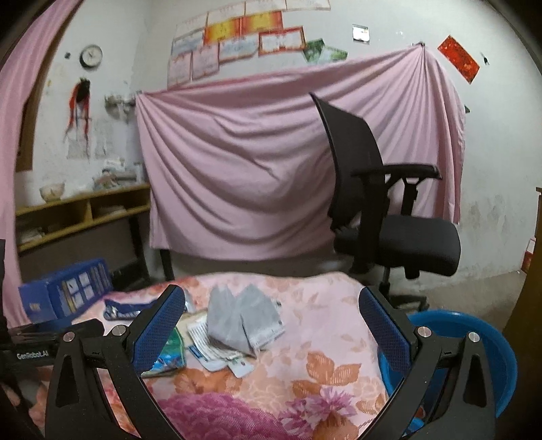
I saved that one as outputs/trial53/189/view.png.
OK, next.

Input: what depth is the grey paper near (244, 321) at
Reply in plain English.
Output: Depth: 204 mm.
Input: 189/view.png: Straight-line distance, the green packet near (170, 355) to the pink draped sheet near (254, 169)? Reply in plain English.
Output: Roughly 945 mm in a straight line.
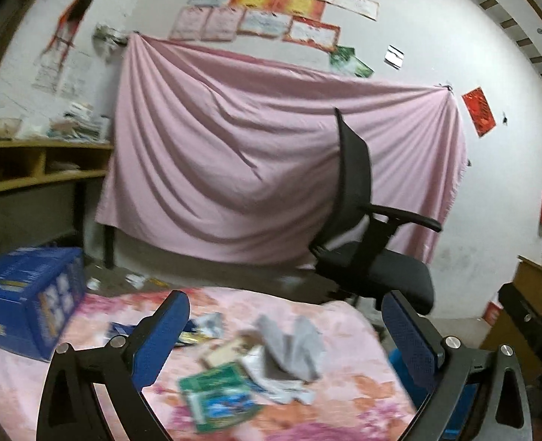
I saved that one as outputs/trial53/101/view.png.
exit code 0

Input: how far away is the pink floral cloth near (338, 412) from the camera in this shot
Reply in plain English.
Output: Around 172 mm.
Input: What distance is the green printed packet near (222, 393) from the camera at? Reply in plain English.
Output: 171 mm from the camera.
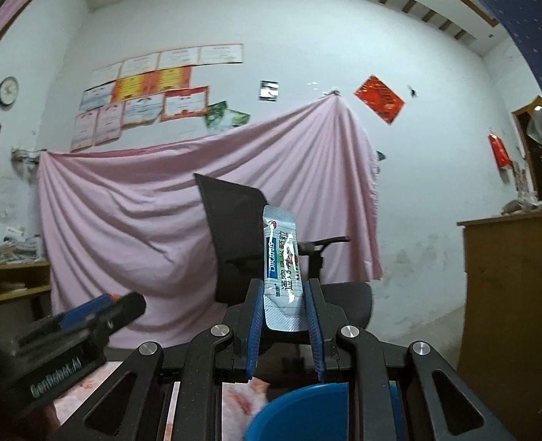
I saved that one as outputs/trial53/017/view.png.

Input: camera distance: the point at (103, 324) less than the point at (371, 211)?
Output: Yes.
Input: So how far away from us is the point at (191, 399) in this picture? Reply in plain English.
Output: Estimated at 47 mm.
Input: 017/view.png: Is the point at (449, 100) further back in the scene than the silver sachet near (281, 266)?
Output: Yes.
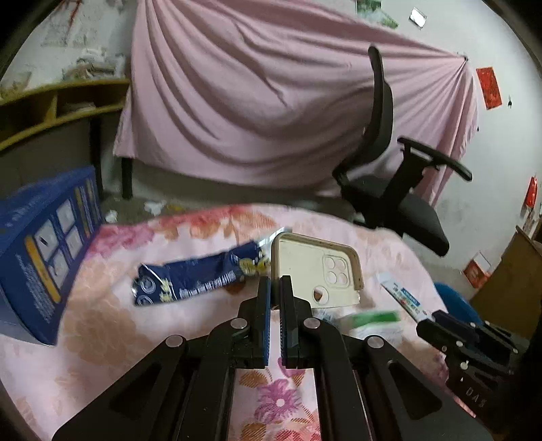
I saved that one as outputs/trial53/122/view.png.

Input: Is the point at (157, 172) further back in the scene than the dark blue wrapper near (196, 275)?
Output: Yes.
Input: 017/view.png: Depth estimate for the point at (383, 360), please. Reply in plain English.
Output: Its depth is about 59 mm.
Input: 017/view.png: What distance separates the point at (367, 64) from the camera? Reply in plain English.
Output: 1410 mm.
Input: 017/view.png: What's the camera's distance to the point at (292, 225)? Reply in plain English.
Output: Maybe 159 mm.
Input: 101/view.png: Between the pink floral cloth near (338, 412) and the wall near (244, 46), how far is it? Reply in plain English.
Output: Roughly 1364 mm in a straight line.
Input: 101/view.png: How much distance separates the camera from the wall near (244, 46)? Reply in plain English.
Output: It's 940 mm away.
